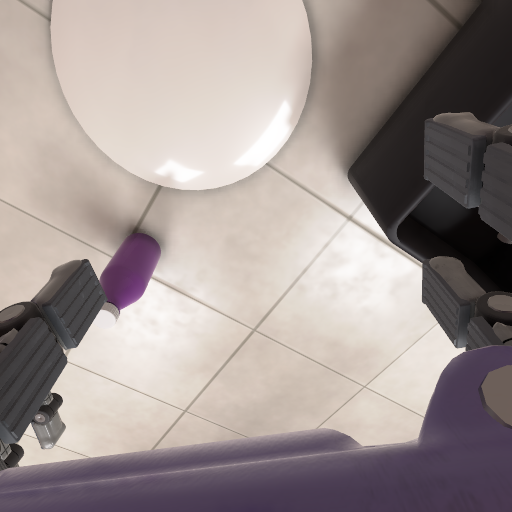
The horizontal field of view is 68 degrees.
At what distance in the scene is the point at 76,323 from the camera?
133 mm

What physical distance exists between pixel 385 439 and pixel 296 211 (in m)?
0.670

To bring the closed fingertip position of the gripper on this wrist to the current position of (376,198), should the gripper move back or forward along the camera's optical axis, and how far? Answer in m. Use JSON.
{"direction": "forward", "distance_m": 0.327}

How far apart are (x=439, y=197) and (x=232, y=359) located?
1.693ft

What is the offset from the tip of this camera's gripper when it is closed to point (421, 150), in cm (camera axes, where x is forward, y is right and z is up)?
(29.1, 19.4, 12.1)

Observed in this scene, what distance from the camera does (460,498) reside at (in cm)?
2.5

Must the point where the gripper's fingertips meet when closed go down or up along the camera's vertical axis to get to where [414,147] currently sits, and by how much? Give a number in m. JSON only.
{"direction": "up", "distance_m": 0.129}

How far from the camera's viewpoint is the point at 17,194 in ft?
2.072

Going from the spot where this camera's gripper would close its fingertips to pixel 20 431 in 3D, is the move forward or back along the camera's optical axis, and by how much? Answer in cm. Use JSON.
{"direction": "back", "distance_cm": 4.6}

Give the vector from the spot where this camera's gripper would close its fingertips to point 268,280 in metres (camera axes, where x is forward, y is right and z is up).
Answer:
(0.568, 0.025, -0.049)

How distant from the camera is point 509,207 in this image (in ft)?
0.281

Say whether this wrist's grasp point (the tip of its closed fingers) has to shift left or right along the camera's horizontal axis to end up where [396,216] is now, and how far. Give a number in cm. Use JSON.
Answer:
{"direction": "right", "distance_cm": 15.6}

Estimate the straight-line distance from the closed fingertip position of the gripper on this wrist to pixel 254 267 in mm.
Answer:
554

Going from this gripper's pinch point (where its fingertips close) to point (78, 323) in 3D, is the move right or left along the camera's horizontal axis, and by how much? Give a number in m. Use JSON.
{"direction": "left", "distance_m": 0.063}

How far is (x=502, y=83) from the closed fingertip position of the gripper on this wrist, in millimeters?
369

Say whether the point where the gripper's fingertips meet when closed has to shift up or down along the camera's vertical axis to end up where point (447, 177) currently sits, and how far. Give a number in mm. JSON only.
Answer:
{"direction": "up", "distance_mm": 22}

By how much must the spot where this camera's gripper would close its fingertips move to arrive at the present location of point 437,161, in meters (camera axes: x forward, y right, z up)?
(-0.029, 0.058, 0.028)

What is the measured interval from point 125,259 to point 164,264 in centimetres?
12.3

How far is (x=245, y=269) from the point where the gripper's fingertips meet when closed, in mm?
557

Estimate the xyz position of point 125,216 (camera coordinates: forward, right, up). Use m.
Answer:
(0.651, -0.226, 0.068)
